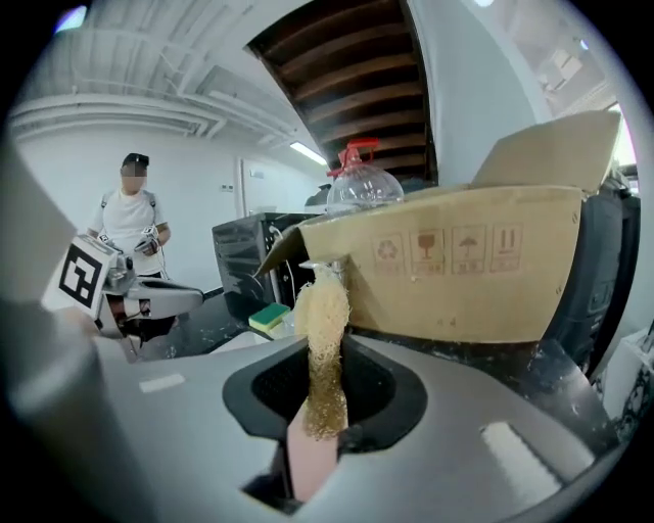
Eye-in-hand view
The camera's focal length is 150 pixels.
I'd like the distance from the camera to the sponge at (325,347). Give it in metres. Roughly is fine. 0.1 m
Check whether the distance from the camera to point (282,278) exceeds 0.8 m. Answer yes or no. no
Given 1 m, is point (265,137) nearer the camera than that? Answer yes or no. no
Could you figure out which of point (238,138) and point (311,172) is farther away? point (311,172)
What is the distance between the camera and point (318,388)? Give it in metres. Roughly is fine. 0.1 m
